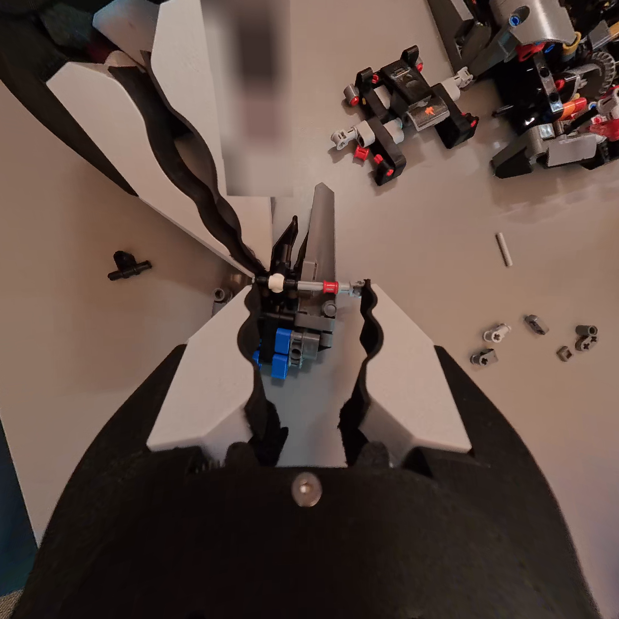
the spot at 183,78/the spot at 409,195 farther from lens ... the spot at 409,195
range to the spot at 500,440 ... 6 cm
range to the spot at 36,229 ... 16 cm
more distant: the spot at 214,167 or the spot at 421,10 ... the spot at 421,10
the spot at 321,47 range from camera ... 17 cm
